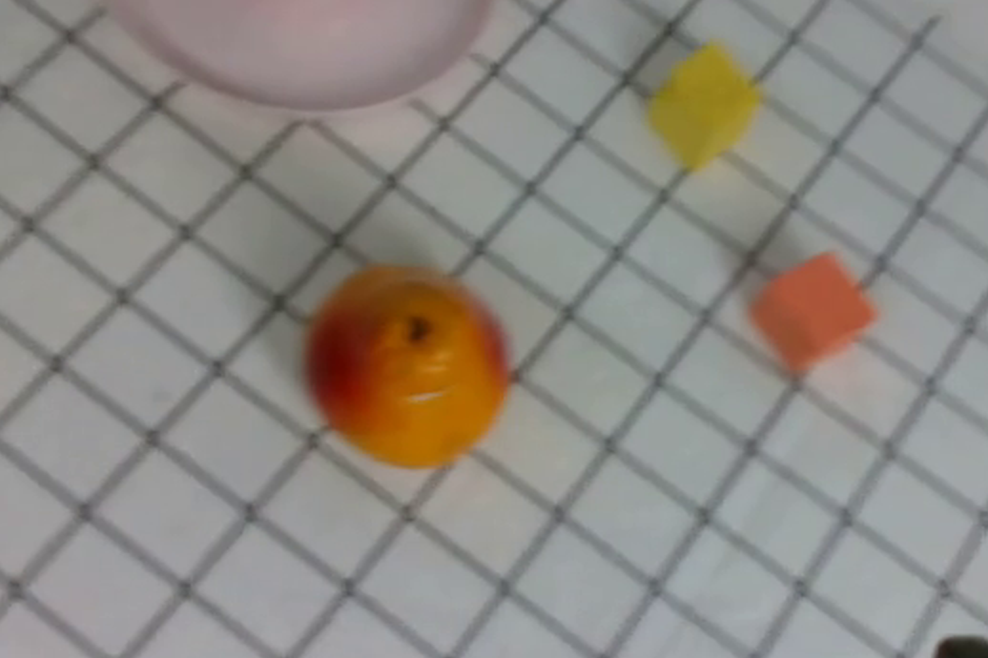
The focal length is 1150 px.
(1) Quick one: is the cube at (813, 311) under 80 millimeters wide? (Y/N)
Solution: Y.
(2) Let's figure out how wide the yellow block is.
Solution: 42 millimeters.
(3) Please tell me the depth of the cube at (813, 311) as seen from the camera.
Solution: 470 millimeters.
